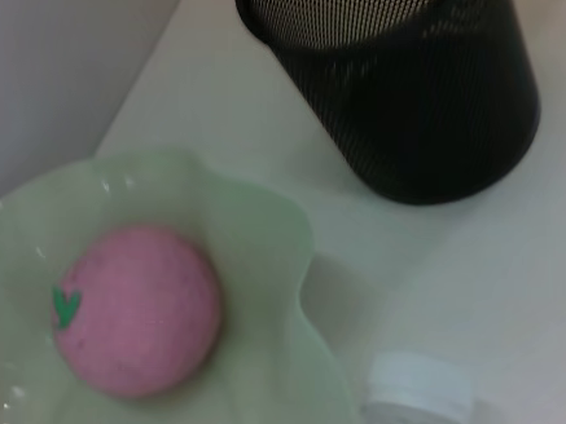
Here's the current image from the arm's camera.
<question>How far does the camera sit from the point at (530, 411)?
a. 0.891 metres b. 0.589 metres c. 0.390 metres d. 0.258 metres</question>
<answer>d. 0.258 metres</answer>
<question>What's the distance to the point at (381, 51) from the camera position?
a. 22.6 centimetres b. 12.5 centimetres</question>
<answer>a. 22.6 centimetres</answer>
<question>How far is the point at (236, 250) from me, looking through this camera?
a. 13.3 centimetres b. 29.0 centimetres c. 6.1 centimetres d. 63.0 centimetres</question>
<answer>b. 29.0 centimetres</answer>
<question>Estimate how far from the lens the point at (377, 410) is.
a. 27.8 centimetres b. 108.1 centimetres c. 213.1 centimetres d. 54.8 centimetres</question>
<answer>a. 27.8 centimetres</answer>
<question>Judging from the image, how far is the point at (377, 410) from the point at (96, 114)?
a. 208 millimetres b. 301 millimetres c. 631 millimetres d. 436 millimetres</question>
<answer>a. 208 millimetres</answer>
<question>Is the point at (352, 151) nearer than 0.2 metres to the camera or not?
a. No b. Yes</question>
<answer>a. No</answer>
